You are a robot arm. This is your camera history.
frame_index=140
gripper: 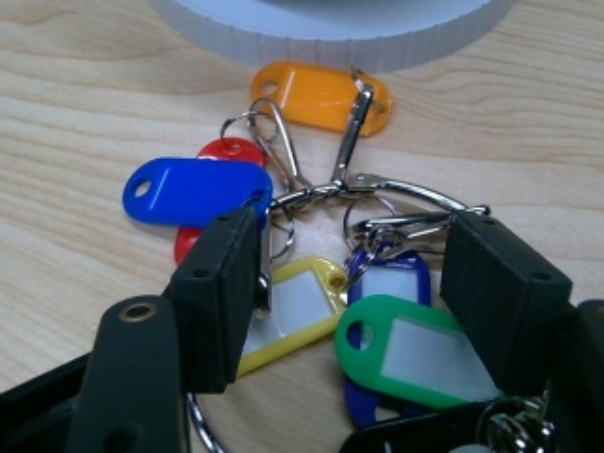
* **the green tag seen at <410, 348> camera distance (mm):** 93
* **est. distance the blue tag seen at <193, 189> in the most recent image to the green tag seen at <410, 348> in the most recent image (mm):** 71
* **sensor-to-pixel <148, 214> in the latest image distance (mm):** 116
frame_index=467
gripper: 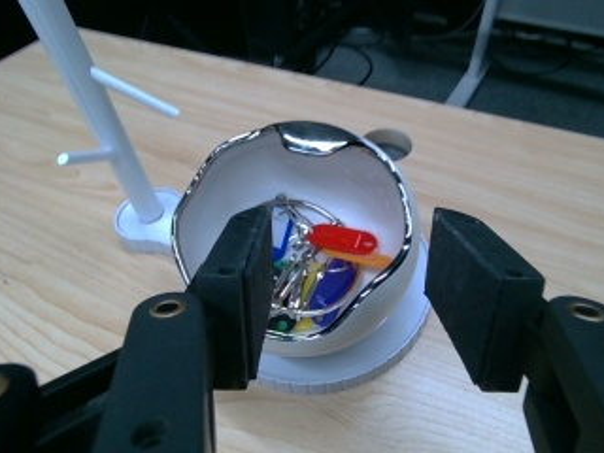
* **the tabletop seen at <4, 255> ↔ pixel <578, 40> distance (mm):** 1984
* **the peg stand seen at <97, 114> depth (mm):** 261
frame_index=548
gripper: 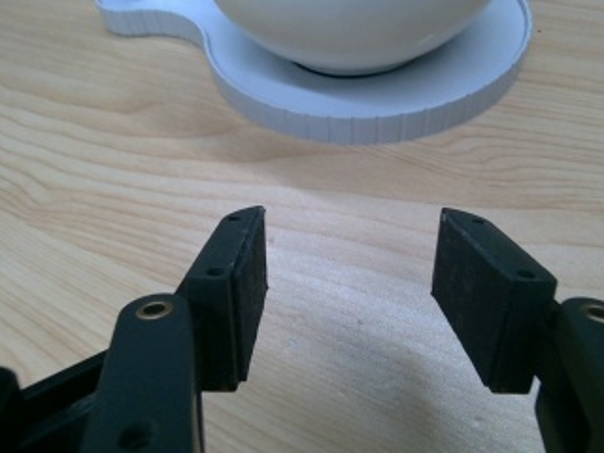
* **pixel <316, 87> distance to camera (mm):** 184
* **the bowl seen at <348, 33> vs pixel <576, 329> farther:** bowl seen at <348, 33>
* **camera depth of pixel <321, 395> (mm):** 122
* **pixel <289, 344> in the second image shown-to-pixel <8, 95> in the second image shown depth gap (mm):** 317
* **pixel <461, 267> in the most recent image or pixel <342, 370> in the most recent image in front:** pixel <461, 267> in the most recent image
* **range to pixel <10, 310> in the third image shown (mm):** 153
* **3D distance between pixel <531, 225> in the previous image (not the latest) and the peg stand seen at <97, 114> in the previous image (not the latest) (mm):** 318
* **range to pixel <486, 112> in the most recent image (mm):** 182
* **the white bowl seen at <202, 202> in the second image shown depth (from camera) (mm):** 248
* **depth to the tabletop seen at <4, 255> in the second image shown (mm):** 346
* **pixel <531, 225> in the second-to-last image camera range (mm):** 310
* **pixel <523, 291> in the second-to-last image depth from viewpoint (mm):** 70
